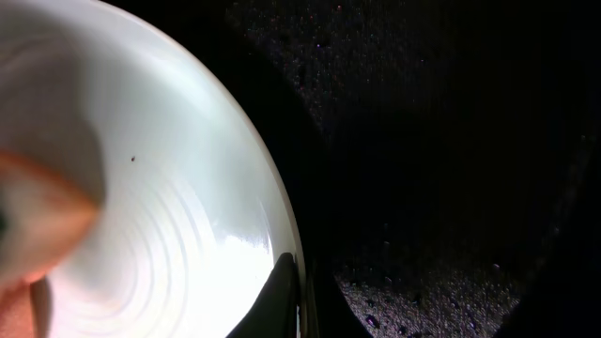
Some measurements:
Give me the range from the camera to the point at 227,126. 10 centimetres.
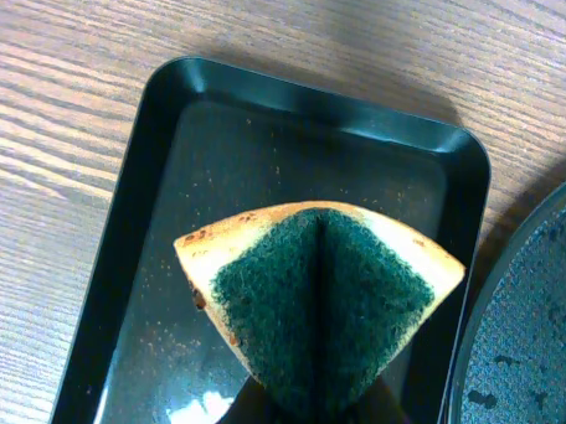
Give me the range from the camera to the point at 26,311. 24 centimetres.
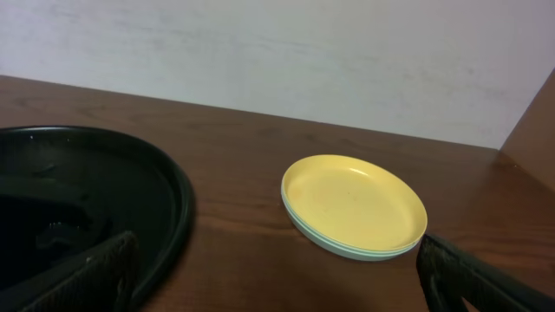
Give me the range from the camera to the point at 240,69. 56 centimetres.
